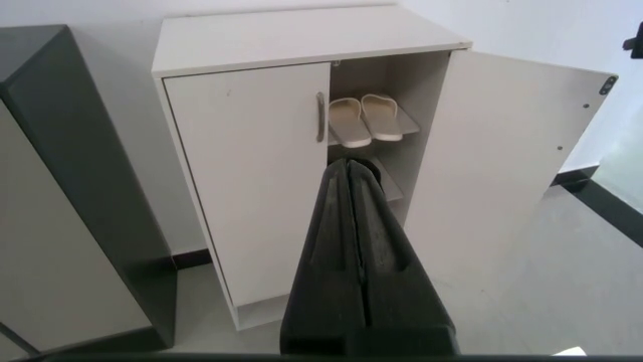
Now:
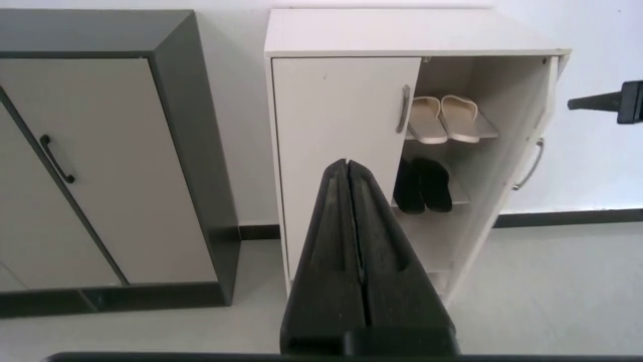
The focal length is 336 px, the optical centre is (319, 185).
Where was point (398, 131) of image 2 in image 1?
[318, 140]
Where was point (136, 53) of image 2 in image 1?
out of view
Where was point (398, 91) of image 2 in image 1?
[311, 98]
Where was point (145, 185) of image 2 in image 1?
[34, 238]
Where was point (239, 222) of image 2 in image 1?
[172, 251]
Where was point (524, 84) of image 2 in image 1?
[436, 78]
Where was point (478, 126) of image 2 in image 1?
[400, 122]
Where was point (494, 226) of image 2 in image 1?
hidden
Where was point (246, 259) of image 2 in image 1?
[185, 290]
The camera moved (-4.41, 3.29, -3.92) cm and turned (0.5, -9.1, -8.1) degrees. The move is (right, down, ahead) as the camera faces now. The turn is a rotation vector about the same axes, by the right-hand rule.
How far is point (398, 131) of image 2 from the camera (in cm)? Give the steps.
In image 1: (318, 140)
Lens distortion: small
Corrected for the turn = (318, 140) rotated by (-0.5, 9.1, 8.1) degrees = (378, 146)
Shift in x = 378 − 398 = -20 px
Pixels from centre = 378 − 319 = 59 px
Depth = (focal length × move right − pixels from centre × move ahead) / shift = (336 × (-4.41) − 59 × (-3.92)) / (-20) = (-1481.76 − (-231.28)) / (-20) = -1250.48 / (-20) = 62.5 cm
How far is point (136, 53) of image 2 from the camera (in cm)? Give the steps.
In image 1: out of view, so can't triangulate
Depth by eye ≈ 51.4 cm
